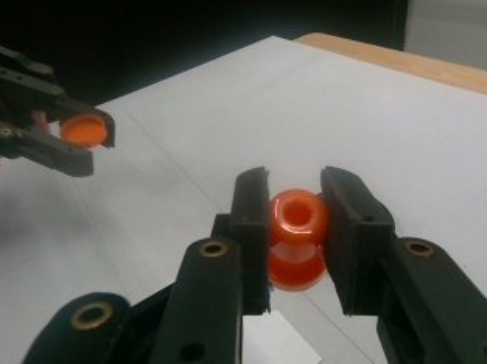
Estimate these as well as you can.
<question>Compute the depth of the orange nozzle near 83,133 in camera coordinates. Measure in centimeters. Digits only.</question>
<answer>21.2</answer>
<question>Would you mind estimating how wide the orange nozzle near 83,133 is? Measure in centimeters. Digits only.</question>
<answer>2.7</answer>
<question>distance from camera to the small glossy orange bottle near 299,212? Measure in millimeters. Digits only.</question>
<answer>94</answer>
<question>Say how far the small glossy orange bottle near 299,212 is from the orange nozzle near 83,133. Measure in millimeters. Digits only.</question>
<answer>175</answer>
